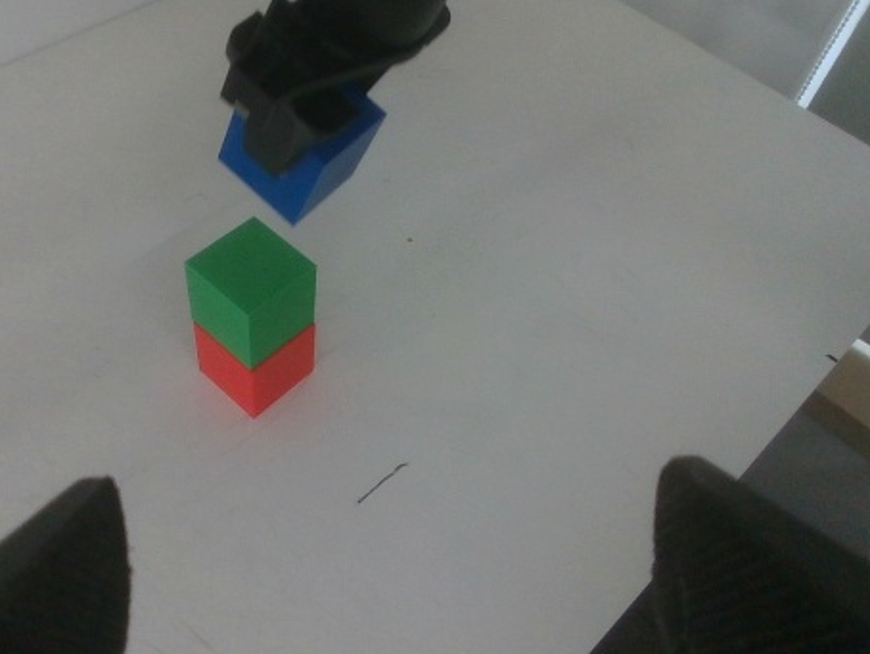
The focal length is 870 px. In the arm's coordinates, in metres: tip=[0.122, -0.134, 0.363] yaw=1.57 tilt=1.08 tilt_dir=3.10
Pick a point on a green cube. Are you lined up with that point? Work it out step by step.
Green cube: at (251, 284)
Where the gripper would land if it went straight down: below the picture
Error right in the picture ≈ -0.051 m
Error up in the picture ≈ 0.251 m
Picture right, in the arm's axes = (cos(yaw), sin(yaw)) = (cos(1.57), sin(1.57)) = (0.001, 1.000)
Picture up, in the arm's axes = (-sin(yaw), cos(yaw)) = (-1.000, 0.001)
Move = error right × picture right + error up × picture up = -0.051 × (0.001, 1.000) + 0.251 × (-1.000, 0.001) = (-0.251, -0.051) m
Target = tip + move = (0.122, -0.134) + (-0.251, -0.051) = (-0.129, -0.185) m
Length of the move = √((-0.251)² + (-0.051)²) = 0.256 m
Lined up (within 0.02 m)? 0.256 ≥ 0.02, so no
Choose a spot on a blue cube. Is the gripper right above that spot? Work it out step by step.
Blue cube: at (297, 192)
Where the gripper would land if it went straight down: below the picture
Error right in the picture ≈ -0.024 m
Error up in the picture ≈ 0.233 m
Picture right, in the arm's axes = (cos(yaw), sin(yaw)) = (cos(1.57), sin(1.57)) = (0.001, 1.000)
Picture up, in the arm's axes = (-sin(yaw), cos(yaw)) = (-1.000, 0.001)
Move = error right × picture right + error up × picture up = -0.024 × (0.001, 1.000) + 0.233 × (-1.000, 0.001) = (-0.233, -0.024) m
Target = tip + move = (0.122, -0.134) + (-0.233, -0.024) = (-0.111, -0.158) m
Length of the move = √((-0.233)² + (-0.024)²) = 0.234 m
Lined up (within 0.02 m)? 0.234 ≥ 0.02, so no
